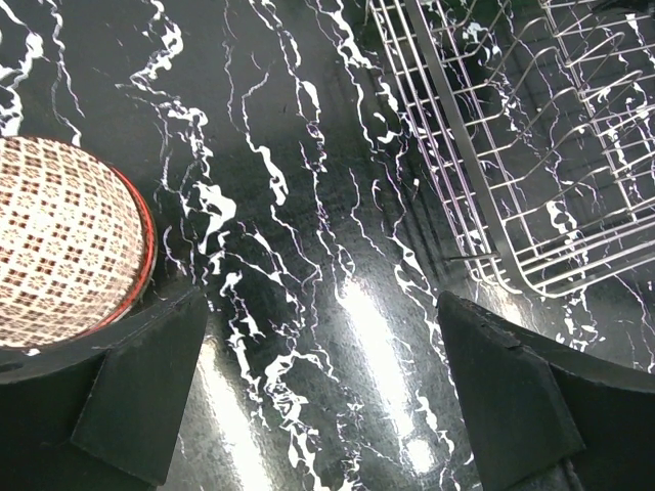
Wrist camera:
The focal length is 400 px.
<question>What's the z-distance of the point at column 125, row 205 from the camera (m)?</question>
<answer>about 0.226 meters</answer>
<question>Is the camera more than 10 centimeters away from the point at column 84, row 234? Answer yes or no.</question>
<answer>yes</answer>
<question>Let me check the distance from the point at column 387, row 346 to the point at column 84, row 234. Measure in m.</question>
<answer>about 0.234 meters</answer>
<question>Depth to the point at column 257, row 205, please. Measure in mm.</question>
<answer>about 330 millimeters</answer>
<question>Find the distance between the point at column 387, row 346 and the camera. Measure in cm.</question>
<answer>about 33.1 centimeters</answer>
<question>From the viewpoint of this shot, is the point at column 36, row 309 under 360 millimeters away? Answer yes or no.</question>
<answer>yes</answer>
